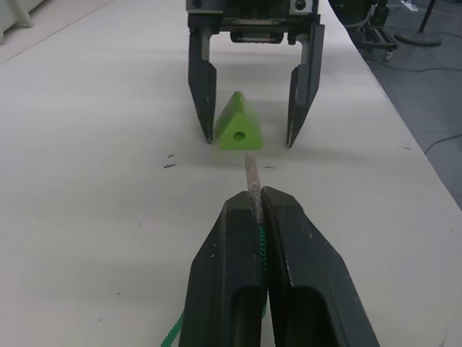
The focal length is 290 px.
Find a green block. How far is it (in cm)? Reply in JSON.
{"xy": [238, 133], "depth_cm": 18.6}
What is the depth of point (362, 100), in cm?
24.0
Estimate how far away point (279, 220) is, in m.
0.07
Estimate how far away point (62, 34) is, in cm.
38.5
